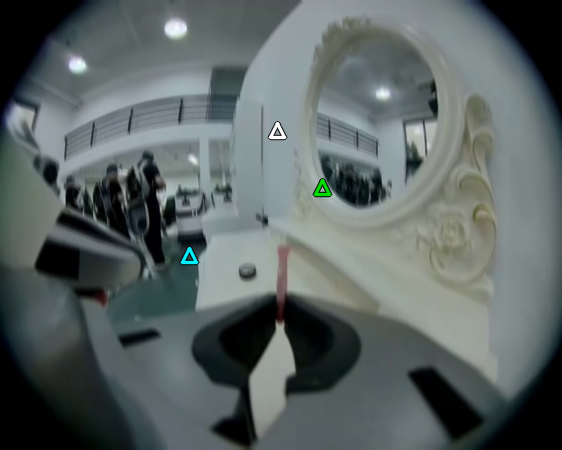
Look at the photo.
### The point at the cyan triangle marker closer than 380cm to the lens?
Yes.

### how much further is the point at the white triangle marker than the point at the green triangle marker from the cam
32.8cm.

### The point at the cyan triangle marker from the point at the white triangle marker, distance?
228.6cm.

